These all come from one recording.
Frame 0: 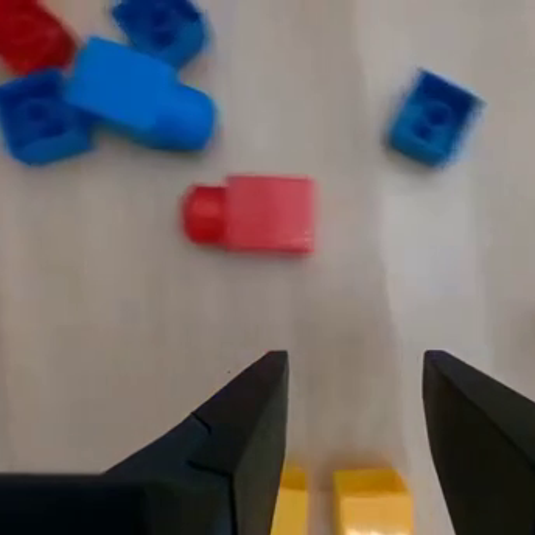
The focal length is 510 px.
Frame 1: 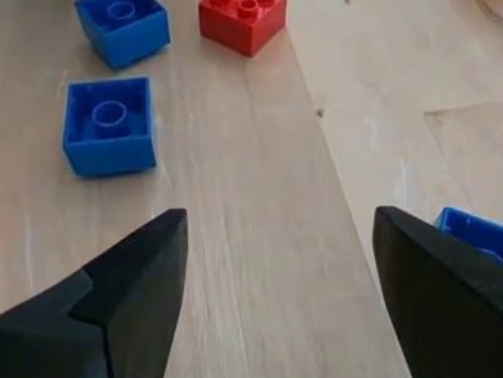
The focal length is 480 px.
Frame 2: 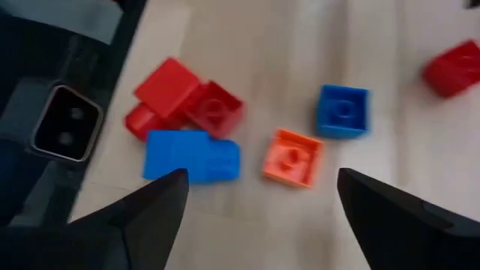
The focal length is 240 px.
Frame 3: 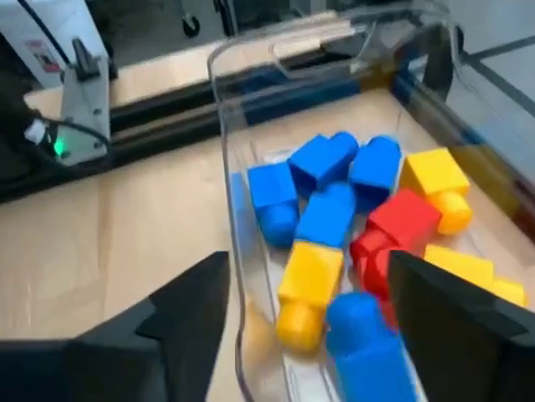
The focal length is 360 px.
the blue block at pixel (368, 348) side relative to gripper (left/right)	Right.
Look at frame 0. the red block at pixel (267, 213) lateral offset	3 cm left.
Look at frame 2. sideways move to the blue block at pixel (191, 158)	4 cm left.
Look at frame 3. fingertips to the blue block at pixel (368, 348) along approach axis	4 cm.
